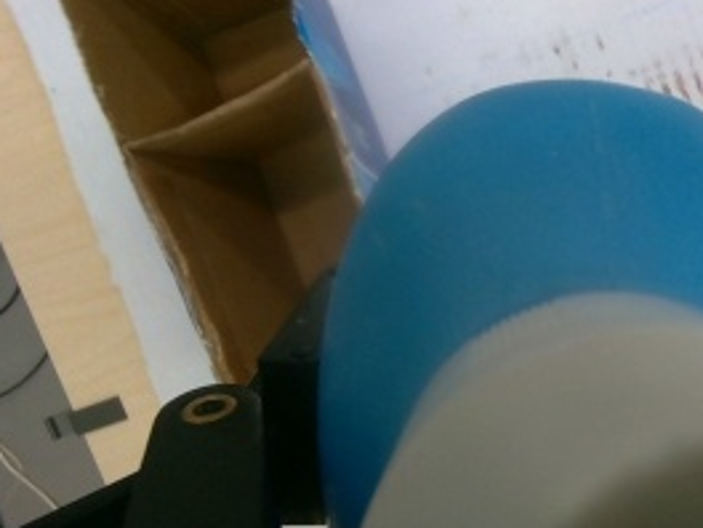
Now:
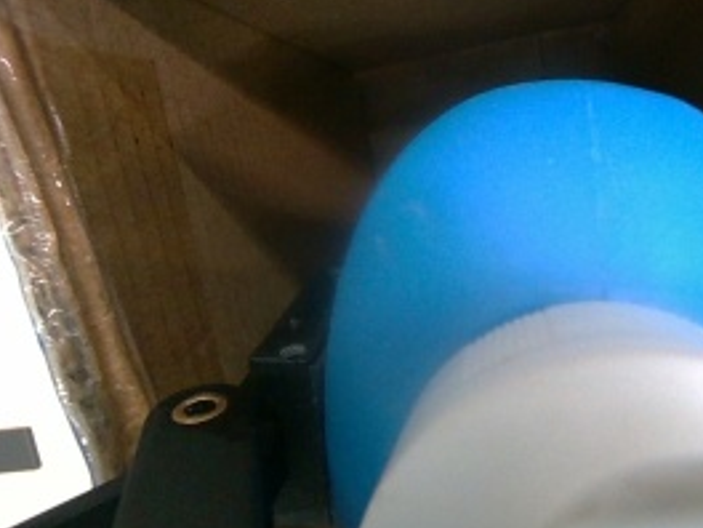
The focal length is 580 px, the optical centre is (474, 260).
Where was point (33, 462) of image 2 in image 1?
[123, 417]
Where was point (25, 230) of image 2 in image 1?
[150, 215]
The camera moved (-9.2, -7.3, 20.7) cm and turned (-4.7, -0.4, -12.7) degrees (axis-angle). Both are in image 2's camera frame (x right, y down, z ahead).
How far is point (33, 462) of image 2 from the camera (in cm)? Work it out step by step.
In image 1: (123, 417)
Lens distortion: small
With the camera's turn undone = (123, 417) rotated by (4.7, 0.4, 12.7) degrees = (113, 288)
Shift in y = 288 - 462 = -174 px
Pixels from centre = 288 - 260 = 28 px
Depth = (focal length * move down - pixels from centre * move ahead) / shift = (580 * (-7.3) - 28 * 20.7) / (-174) = (-4234 - 579.6) / (-174) = -4813.6 / (-174) = 27.7 cm
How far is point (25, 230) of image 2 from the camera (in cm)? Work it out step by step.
In image 1: (150, 215)
Lens distortion: small
With the camera's turn undone = (150, 215) rotated by (4.7, 0.4, 12.7) degrees = (174, 97)
Shift in x = 174 - 25 = 149 px
Pixels from centre = 174 - 474 = -300 px
Depth = (focal length * move right - pixels from centre * move ahead) / shift = (580 * (-9.2) - (-300) * 20.7) / 149 = (-5336 - (-6210)) / 149 = 874 / 149 = 5.9 cm
